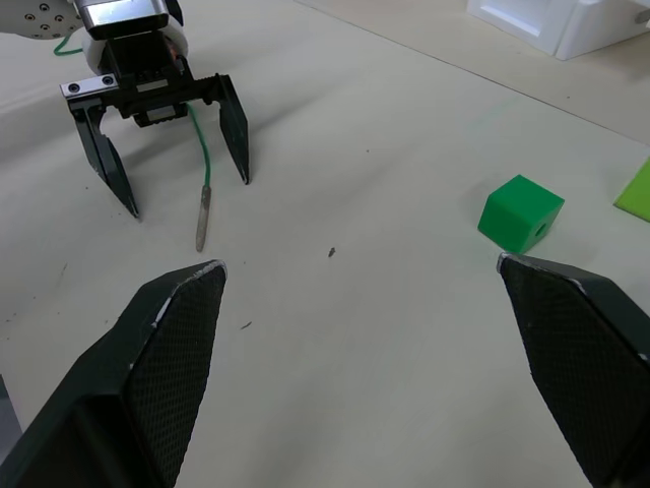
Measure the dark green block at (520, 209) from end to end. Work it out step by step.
Real size: about 4.1 cm
Edges: (499, 246), (535, 184)
Size in the image = sqrt((535 - 499)^2 + (246 - 184)^2) = 72 px
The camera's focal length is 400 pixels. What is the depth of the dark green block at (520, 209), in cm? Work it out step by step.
Distance from the camera = focal length * real size / size in the image = 400 * 4.1 / 72 = 22.8 cm
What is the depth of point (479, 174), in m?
0.276
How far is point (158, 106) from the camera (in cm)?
26.7
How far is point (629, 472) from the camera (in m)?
0.062
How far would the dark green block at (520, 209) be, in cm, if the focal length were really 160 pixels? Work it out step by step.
Distance from the camera = focal length * real size / size in the image = 160 * 4.1 / 72 = 9.1 cm
